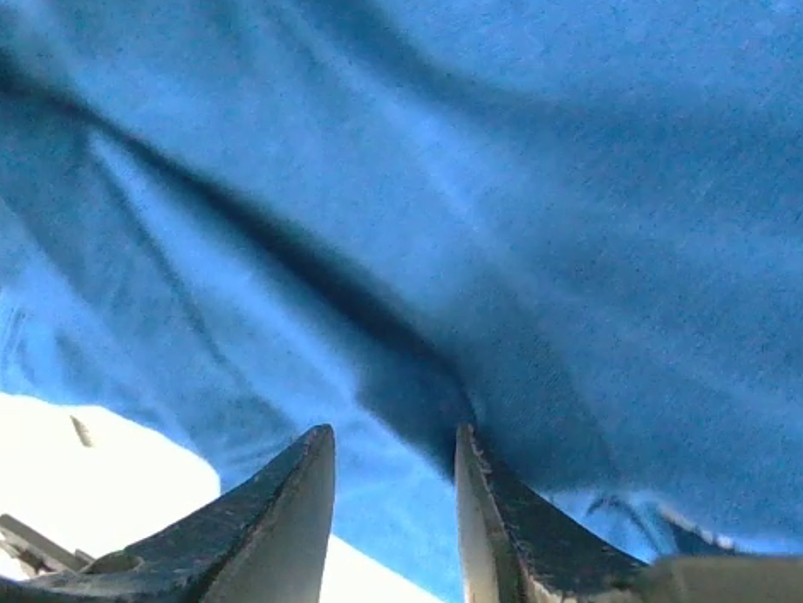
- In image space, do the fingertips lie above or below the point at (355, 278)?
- The fingertips appear below the point at (355, 278) in the 2D image.
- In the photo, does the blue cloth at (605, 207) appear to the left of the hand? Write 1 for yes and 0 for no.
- 0
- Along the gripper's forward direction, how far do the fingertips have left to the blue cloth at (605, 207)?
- 1.6 cm more.
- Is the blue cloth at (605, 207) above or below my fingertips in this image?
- The blue cloth at (605, 207) appears above the fingertips in the image.
